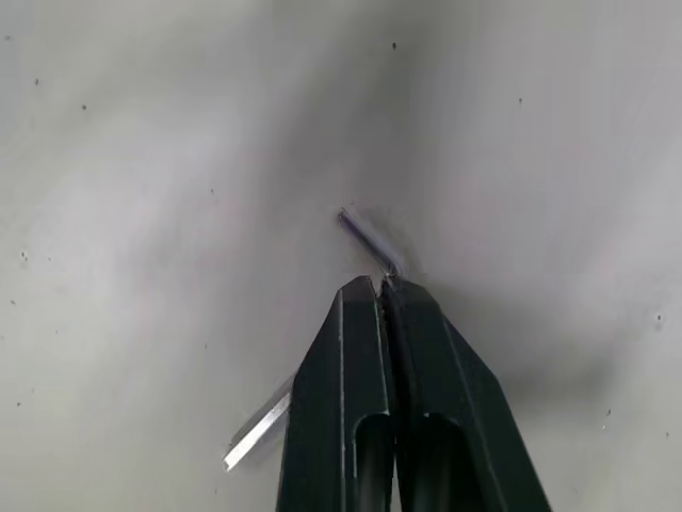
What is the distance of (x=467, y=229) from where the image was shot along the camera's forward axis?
99 mm

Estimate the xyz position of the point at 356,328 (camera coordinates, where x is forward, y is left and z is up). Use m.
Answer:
(0.072, -0.003, -0.012)

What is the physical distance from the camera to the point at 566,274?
9.8 cm

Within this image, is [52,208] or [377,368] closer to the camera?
[377,368]

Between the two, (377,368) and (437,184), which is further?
(437,184)

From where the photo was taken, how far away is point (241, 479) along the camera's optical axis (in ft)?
0.341

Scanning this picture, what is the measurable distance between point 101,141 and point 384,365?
0.285 feet

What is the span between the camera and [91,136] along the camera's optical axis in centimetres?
10.2

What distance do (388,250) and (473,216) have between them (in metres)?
0.021

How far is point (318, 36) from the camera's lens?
0.317 ft

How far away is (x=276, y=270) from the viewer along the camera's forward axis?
0.102 metres

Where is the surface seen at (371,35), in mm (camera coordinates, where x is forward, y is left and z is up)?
(96, -8, 51)

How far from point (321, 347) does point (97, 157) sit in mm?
76

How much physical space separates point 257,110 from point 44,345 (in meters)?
0.081

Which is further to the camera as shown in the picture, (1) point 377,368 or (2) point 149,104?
(2) point 149,104

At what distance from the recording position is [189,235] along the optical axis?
103mm

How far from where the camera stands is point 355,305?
7.7 centimetres

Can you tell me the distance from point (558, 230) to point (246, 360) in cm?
8.1

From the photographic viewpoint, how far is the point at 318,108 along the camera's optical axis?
0.322 feet

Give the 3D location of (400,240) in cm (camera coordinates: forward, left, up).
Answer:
(10.0, -1.5, 0.4)

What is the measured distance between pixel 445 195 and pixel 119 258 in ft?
0.267
